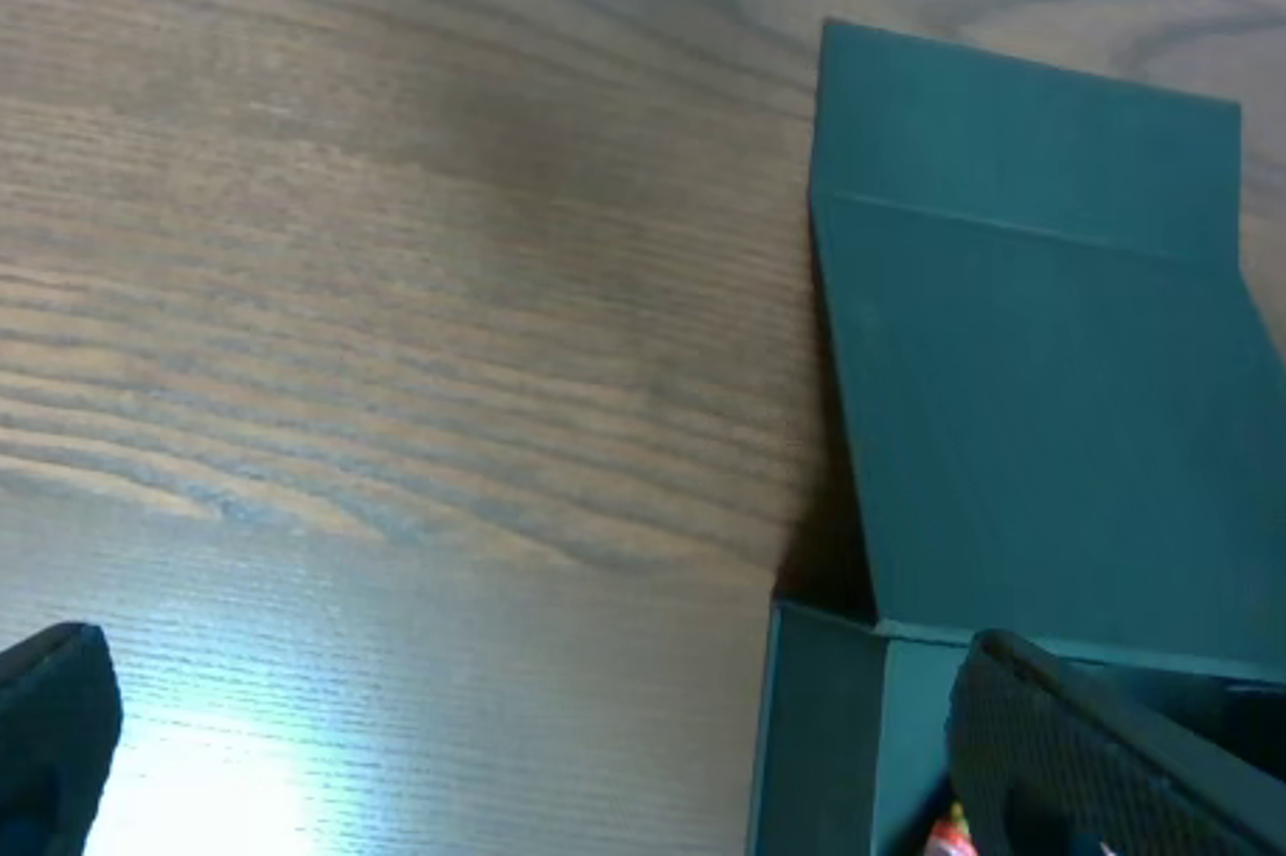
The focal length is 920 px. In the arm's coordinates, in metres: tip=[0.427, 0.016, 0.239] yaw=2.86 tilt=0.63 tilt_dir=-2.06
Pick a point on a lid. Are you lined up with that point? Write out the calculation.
Lid: at (1110, 515)
Going straight down, the gripper lands at: (419, 545)
Offset right in the image ≈ 0.229 m
Offset up in the image ≈ 0.014 m
Image right, in the arm's axes = (cos(yaw), sin(yaw)) = (cos(2.86), sin(2.86)) = (-0.961, 0.278)
Image up, in the arm's axes = (-sin(yaw), cos(yaw)) = (-0.278, -0.961)
Move = offset right × image right + offset up × image up = 0.229 × (-0.961, 0.278) + 0.014 × (-0.278, -0.961) = (-0.224, 0.050) m
Target = tip + move = (0.427, 0.016) + (-0.224, 0.050) = (0.203, 0.066) m
Distance to move = √((-0.224)² + 0.050²) = 0.230 m
Lined up (within 0.02 m)? 0.230 ≥ 0.02, so no
